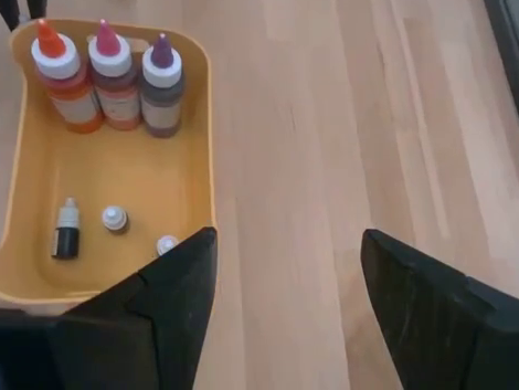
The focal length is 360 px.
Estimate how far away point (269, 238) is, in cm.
33.8
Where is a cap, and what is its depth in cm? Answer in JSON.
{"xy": [108, 46], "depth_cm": 24.1}
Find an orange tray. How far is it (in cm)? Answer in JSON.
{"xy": [128, 169], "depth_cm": 32.4}
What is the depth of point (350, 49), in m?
0.43
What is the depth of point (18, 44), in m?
0.26
